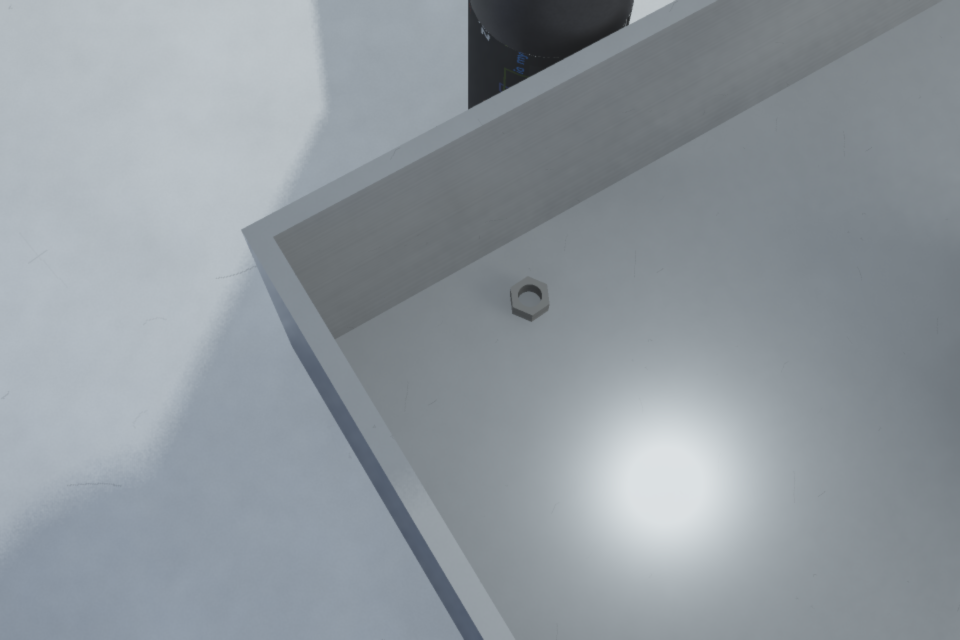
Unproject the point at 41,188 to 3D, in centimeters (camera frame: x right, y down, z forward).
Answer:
(-20.1, -6.0, 52.6)

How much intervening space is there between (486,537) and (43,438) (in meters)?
0.192

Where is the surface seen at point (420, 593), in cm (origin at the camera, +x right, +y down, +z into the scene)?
(-2.4, 11.1, 46.4)

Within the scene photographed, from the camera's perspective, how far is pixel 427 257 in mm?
478

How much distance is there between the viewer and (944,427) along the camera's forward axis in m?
0.487

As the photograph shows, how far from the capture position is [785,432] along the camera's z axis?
0.486 metres

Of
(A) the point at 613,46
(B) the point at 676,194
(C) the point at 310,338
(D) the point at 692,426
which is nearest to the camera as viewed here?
(C) the point at 310,338

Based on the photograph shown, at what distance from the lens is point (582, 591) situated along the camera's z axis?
462 millimetres

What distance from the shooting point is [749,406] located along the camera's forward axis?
0.490m

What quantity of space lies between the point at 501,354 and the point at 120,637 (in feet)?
0.634

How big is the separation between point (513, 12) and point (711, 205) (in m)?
0.158

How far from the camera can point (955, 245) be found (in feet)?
1.696

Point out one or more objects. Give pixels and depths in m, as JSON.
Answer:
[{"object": "nut", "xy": [529, 287], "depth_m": 0.503}]

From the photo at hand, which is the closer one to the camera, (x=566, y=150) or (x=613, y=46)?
(x=613, y=46)

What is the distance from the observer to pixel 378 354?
1.628 ft

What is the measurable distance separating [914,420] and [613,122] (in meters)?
0.181

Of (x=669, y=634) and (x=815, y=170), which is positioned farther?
(x=815, y=170)

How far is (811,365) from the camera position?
19.54 inches
